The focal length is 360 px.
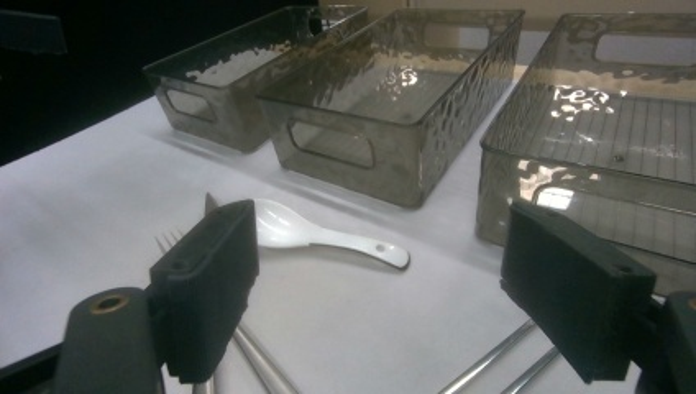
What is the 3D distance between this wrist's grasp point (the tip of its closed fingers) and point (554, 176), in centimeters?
12.5

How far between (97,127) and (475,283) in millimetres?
525

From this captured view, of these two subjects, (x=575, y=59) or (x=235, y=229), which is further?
(x=575, y=59)

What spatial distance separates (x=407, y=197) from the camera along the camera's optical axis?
27.1cm

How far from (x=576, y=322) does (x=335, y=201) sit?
237 mm

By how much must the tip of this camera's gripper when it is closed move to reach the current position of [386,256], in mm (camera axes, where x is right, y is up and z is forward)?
(18, -34, 131)

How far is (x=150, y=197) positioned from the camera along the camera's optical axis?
344 mm

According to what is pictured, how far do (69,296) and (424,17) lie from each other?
45.6 centimetres

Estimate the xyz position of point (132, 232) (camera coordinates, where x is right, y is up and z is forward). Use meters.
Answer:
(-0.187, -0.031, 0.308)

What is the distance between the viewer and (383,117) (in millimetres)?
393

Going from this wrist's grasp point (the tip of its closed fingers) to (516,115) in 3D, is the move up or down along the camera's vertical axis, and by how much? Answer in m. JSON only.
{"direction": "up", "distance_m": 0.067}

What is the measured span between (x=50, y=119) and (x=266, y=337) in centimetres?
49.7

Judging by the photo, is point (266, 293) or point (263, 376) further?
point (266, 293)

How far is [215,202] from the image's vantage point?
31.3 cm

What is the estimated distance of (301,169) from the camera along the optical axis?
1.087ft

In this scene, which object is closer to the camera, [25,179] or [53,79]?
[25,179]

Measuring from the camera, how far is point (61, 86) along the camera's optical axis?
0.49 meters

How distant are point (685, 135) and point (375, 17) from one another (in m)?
0.36

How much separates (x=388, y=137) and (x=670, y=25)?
0.29 m

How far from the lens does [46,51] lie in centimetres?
25.2

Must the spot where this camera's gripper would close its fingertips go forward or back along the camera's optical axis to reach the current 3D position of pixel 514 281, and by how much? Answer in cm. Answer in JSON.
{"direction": "back", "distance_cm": 2.2}

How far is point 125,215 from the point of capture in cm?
32.7

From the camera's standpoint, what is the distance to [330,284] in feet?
0.78

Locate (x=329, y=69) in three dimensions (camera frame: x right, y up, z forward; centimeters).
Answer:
(-1.9, 13.3, 37.3)

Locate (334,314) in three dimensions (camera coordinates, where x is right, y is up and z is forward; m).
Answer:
(-0.008, -0.072, 0.220)

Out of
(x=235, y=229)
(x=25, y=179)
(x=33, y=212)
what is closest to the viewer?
(x=235, y=229)

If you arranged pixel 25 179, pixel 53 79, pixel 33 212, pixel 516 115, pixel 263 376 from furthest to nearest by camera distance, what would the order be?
pixel 53 79, pixel 25 179, pixel 33 212, pixel 516 115, pixel 263 376
